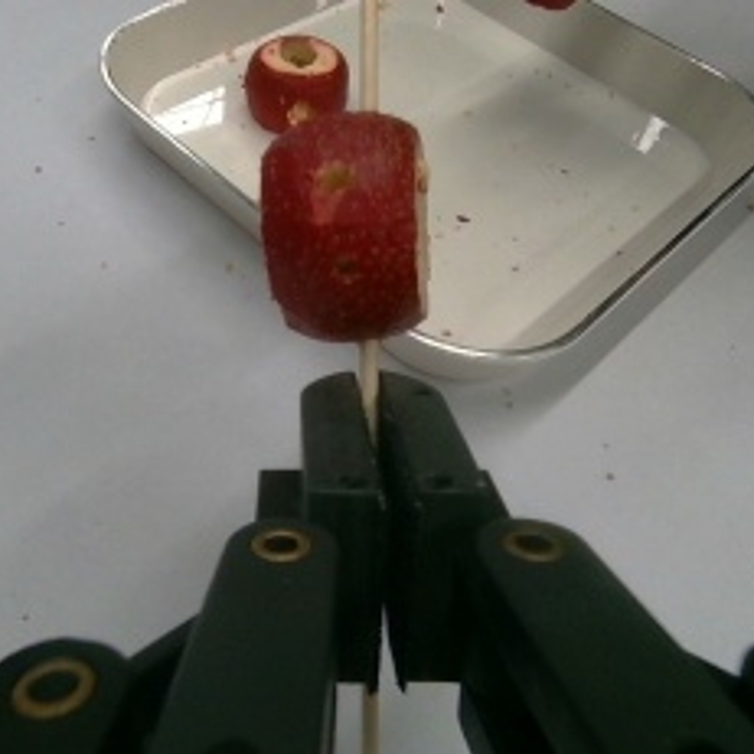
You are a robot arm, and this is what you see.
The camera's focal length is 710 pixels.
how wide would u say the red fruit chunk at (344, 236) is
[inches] I'd estimate 0.7 inches.
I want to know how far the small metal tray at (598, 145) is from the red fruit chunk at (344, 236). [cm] approx 17.3 centimeters
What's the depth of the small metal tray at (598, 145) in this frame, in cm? It's 21.2 centimeters away.
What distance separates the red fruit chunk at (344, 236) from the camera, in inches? The camera is 3.0 inches from the red fruit chunk at (344, 236).
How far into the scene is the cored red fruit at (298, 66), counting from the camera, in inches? That's 7.9 inches.
